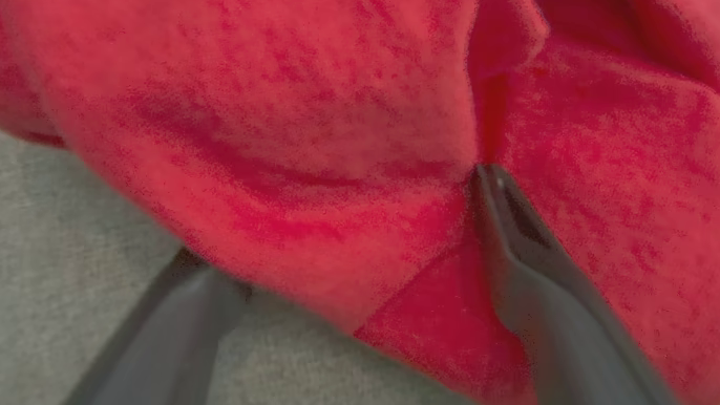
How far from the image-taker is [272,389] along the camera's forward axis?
100 millimetres

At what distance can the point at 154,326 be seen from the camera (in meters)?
0.07

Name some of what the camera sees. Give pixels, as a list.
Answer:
- plain red garment (312, 20)

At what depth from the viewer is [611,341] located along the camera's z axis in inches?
2.78

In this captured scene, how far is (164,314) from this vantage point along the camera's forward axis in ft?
0.25

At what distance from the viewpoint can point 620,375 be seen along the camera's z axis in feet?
0.22

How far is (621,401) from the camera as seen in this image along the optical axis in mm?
64
